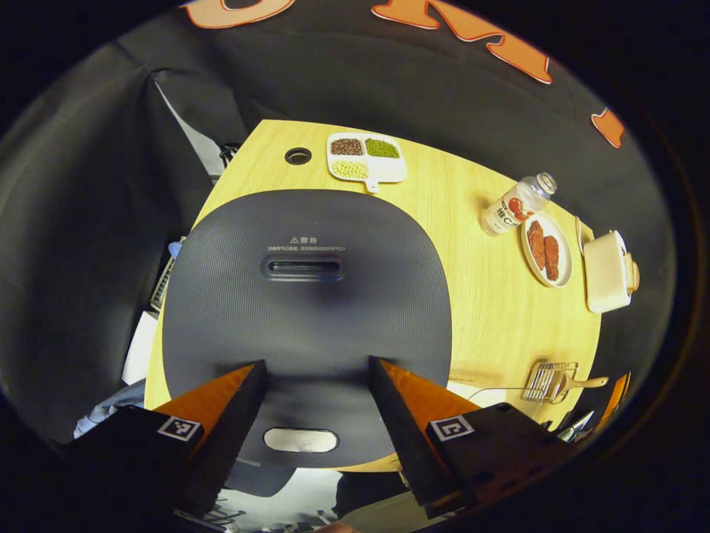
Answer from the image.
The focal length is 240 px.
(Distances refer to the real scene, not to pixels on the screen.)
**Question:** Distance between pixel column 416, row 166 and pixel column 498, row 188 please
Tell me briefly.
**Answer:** Roughly 24.0cm in a straight line.

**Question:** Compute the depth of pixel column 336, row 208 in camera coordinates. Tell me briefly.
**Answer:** Around 17.6cm.

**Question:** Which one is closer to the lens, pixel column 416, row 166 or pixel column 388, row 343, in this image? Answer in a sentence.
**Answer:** Pixel column 388, row 343 is closest.

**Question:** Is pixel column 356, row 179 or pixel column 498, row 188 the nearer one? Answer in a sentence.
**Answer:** The closer one is pixel column 356, row 179.

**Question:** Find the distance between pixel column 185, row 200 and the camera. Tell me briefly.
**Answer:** Close to 78.8cm.

